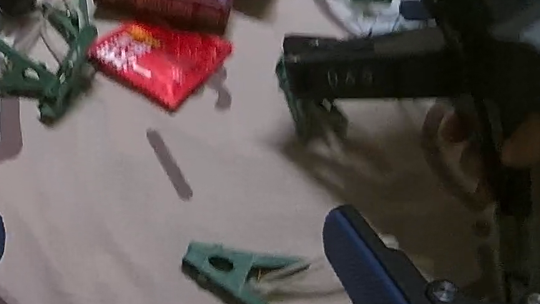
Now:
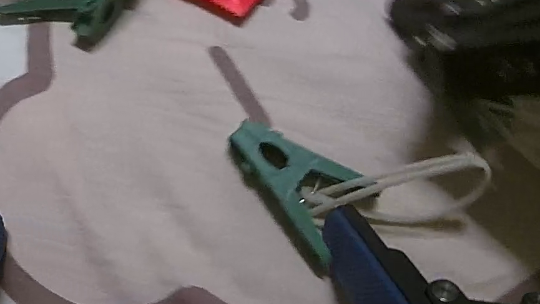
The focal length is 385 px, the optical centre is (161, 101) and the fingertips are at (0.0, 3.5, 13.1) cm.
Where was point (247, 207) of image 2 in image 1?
[173, 257]
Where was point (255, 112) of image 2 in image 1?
[181, 187]
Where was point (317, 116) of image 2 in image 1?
[230, 192]
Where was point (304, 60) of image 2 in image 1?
[222, 145]
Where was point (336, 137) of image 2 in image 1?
[247, 210]
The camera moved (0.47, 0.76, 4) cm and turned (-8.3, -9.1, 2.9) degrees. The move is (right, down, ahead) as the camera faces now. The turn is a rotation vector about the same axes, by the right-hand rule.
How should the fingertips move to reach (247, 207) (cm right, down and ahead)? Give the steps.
In image 1: (173, 257)
Lens distortion: too large to triangulate
Depth by eye ≈ 11.5 cm
Right of the camera ≈ 2.7 cm
Down from the camera ≈ 3.3 cm
Offset = (right, down, depth) - fingertips = (2.7, 3.3, 11.5) - (0.0, 3.5, 13.1) = (2.7, -0.2, -1.6) cm
Is that point where the fingertips would close? maybe
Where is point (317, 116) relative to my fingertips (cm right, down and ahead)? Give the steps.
In image 1: (230, 192)
Lens distortion: too large to triangulate
Depth by eye ≈ 12.7 cm
Right of the camera ≈ 5.5 cm
Down from the camera ≈ 0.5 cm
Offset = (right, down, depth) - fingertips = (5.5, 0.5, 12.7) - (0.0, 3.5, 13.1) = (5.5, -3.0, -0.4) cm
Is that point where the fingertips would close? no
